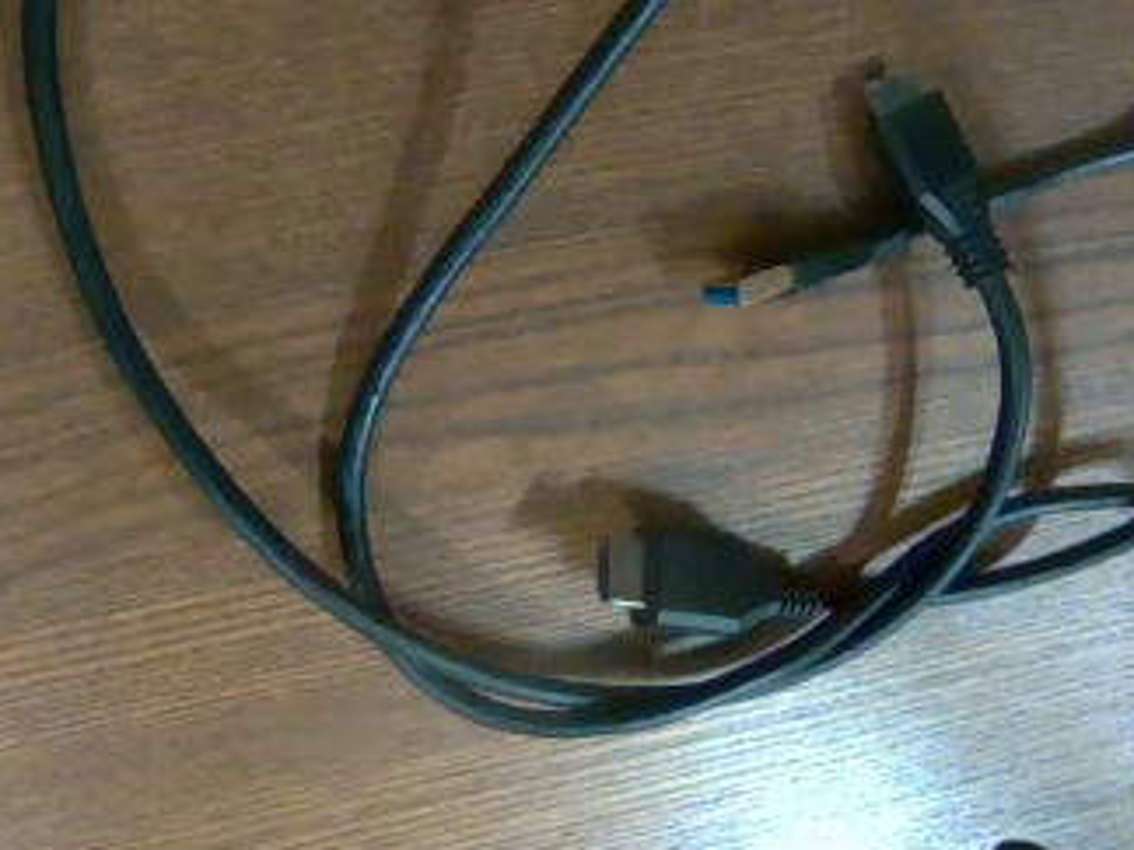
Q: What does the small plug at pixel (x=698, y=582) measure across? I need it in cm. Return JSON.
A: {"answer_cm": 2.1}
